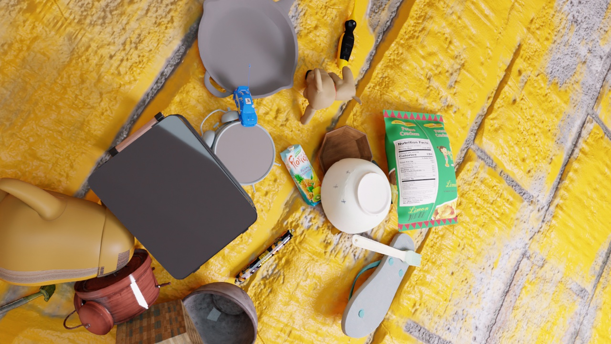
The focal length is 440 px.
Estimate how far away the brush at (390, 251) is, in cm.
93.9
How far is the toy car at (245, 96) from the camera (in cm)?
77.2
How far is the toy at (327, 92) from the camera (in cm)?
85.7
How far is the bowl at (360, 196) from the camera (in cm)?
86.4
